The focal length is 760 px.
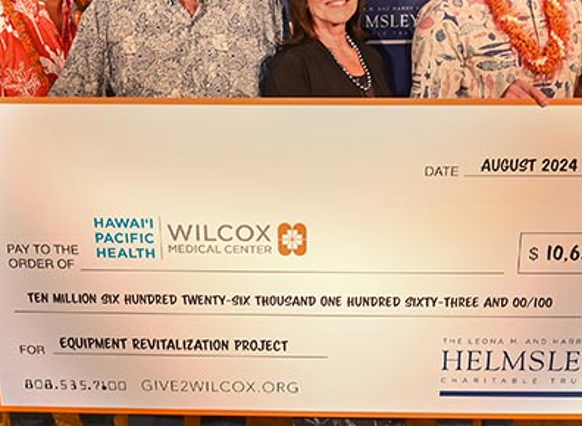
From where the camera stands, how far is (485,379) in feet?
6.86

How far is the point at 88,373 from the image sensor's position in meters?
2.17

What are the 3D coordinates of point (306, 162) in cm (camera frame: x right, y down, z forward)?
(4, -13, 190)

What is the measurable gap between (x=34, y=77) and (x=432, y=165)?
1176 millimetres

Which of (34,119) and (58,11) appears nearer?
(34,119)

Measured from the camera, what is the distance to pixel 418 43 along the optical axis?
2188 mm

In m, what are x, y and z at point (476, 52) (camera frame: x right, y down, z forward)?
(0.53, -0.46, 2.13)

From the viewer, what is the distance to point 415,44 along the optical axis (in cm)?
220

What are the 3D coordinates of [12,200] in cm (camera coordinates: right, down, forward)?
(-71, -3, 198)

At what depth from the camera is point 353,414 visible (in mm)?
2165

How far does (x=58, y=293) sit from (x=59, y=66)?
679 millimetres

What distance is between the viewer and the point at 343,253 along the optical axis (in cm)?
198

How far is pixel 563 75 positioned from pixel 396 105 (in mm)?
664

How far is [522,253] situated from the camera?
6.40 ft

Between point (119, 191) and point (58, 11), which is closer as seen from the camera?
point (119, 191)

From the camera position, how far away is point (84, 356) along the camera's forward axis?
2.15 m

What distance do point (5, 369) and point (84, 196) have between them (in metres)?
0.58

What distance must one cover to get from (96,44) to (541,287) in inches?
54.3

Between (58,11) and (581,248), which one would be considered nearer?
(581,248)

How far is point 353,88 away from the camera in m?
2.07

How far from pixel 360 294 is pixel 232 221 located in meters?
0.39
